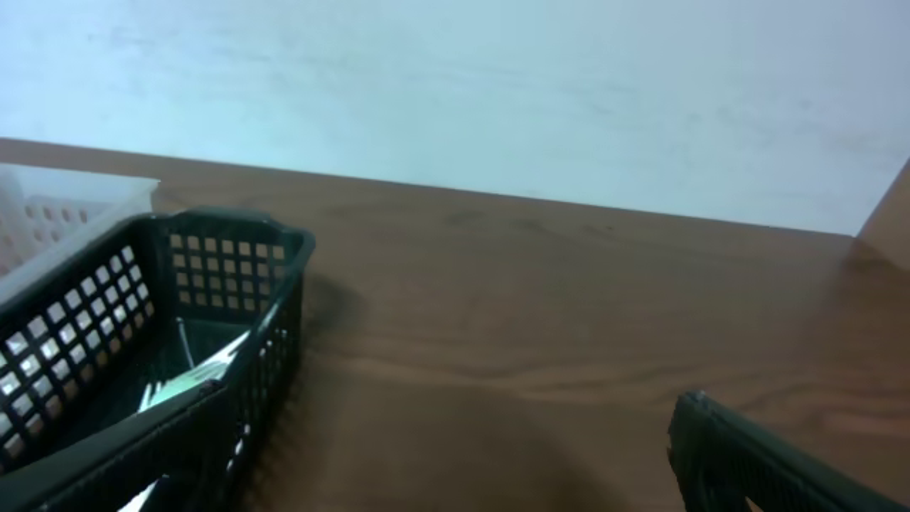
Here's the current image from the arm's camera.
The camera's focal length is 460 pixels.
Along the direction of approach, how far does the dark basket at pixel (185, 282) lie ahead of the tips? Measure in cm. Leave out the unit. 22.0
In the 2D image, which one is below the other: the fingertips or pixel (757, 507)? pixel (757, 507)
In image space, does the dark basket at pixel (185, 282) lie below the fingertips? no
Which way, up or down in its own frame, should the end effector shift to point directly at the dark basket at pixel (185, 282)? down
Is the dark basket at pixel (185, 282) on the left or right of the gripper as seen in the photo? left
